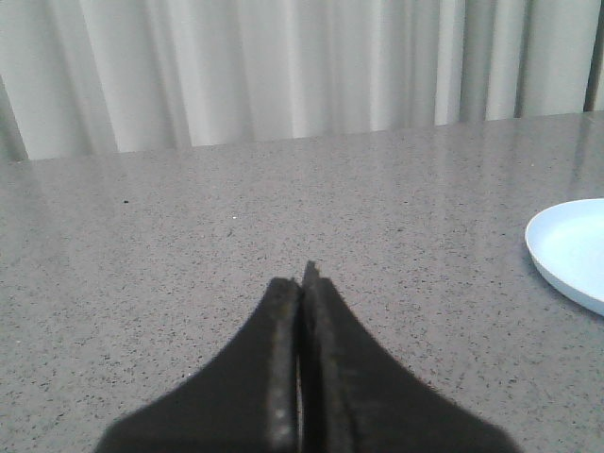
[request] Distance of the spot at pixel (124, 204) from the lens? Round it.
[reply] about 60 cm
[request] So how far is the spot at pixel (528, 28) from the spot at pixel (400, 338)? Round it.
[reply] about 63 cm
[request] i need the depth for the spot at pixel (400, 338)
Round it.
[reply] about 34 cm
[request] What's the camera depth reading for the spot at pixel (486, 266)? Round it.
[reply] about 41 cm
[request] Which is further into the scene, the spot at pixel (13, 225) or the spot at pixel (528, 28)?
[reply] the spot at pixel (528, 28)
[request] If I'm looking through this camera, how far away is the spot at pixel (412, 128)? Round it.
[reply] about 77 cm
